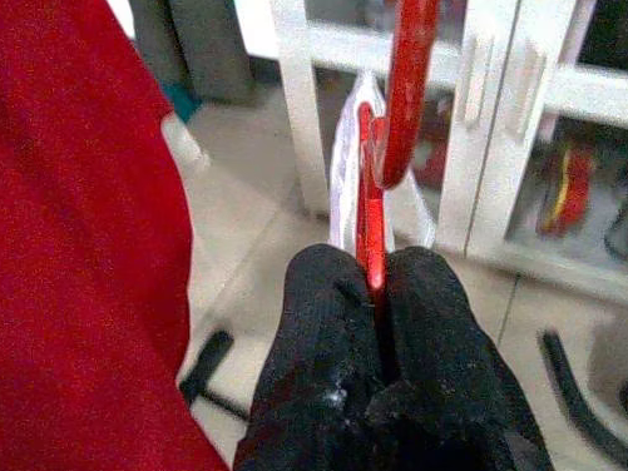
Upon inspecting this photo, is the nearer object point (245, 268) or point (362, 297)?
point (362, 297)

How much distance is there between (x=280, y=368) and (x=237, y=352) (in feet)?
3.082

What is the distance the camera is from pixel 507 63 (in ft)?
2.275

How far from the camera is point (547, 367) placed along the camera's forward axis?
0.903 m

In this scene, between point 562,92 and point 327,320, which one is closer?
point 327,320

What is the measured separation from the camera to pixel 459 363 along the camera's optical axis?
0.064 metres

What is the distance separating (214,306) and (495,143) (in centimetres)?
62.1

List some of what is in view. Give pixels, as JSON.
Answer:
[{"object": "red hanger", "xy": [400, 75]}]

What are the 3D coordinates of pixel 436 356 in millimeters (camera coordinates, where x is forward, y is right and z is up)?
(65, 16, -16)

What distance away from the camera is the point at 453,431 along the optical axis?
0.058 m

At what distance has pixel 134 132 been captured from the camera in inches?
15.76

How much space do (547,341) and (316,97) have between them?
0.609 meters

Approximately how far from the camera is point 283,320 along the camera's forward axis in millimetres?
75

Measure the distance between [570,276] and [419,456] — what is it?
999mm

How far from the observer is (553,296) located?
38.67 inches

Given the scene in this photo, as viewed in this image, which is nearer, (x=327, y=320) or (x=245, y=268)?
(x=327, y=320)

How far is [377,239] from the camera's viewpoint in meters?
0.090

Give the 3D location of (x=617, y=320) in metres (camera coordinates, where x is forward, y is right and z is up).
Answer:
(0.930, 0.573, -0.160)
